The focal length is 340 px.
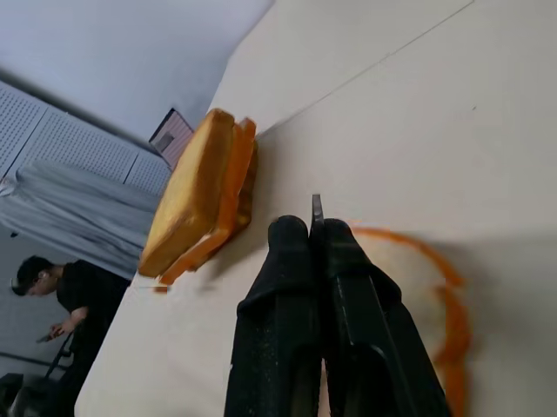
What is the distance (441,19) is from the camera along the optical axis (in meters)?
0.191

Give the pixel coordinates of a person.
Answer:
[51, 287]

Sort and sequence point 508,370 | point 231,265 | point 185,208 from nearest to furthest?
point 508,370
point 185,208
point 231,265

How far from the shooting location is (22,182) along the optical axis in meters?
1.256

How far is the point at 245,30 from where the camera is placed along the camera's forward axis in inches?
27.99

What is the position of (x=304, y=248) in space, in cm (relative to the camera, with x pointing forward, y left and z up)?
(7.7, -0.7, -0.9)

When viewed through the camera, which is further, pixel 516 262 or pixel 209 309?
pixel 209 309

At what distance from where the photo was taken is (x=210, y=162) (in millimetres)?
253

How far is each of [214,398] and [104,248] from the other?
1305 mm

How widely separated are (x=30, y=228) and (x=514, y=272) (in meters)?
1.508

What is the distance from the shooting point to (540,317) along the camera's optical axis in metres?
0.093

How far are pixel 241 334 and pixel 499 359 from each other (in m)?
0.081

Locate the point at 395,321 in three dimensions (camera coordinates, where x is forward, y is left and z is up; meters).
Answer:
(0.063, -0.022, -0.021)

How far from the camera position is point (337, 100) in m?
0.250

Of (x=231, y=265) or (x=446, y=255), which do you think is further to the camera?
(x=231, y=265)

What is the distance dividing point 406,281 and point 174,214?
0.170 m

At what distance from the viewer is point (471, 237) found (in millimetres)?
118

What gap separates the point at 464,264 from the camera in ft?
0.380
